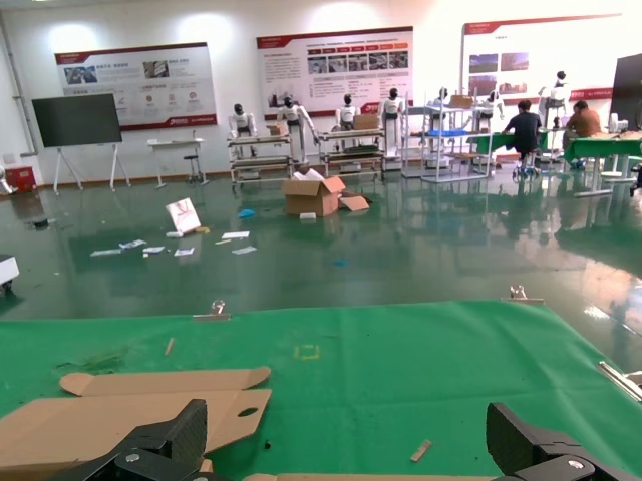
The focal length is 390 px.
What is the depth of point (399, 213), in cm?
465.2
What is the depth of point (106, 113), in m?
6.427
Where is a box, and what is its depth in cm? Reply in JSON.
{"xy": [306, 195], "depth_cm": 420.1}
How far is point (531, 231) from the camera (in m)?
3.941
